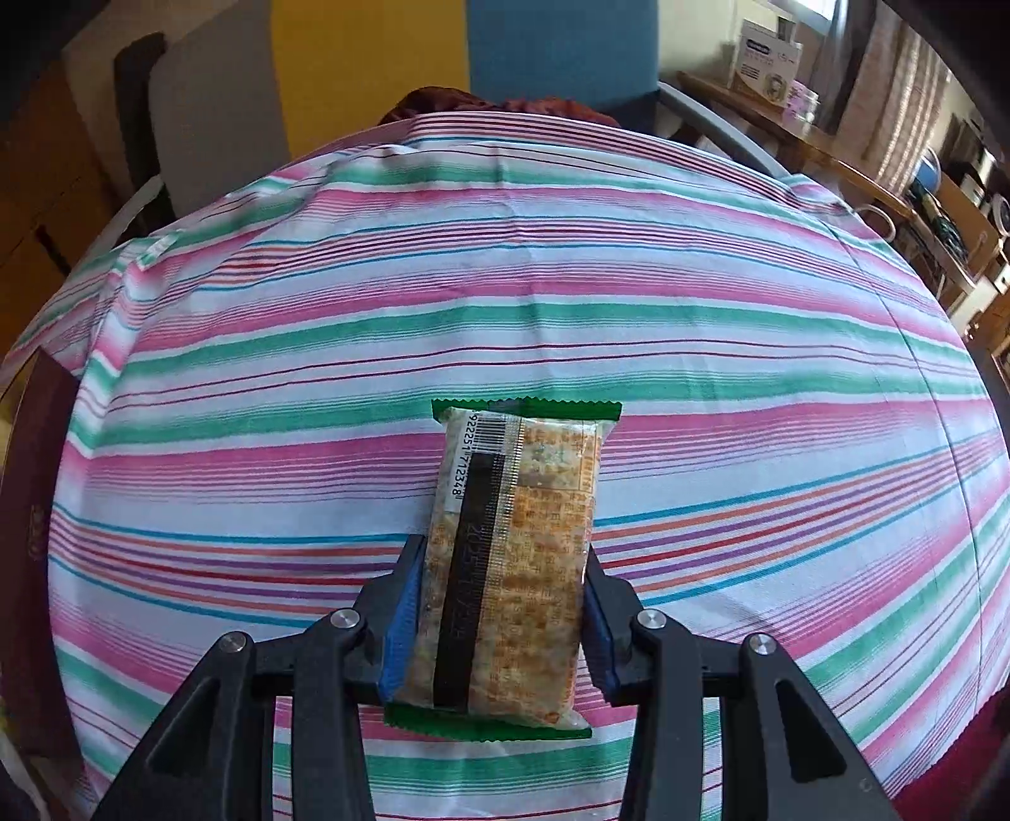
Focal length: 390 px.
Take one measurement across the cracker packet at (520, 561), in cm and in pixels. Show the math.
Real span: about 4.2 cm
Edges: (426, 552), (583, 568)
Apparent span = sqrt((583 - 426)^2 + (568 - 552)^2) = 158 px
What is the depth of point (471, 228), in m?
0.19
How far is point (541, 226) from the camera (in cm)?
19.2
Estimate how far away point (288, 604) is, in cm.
11.1
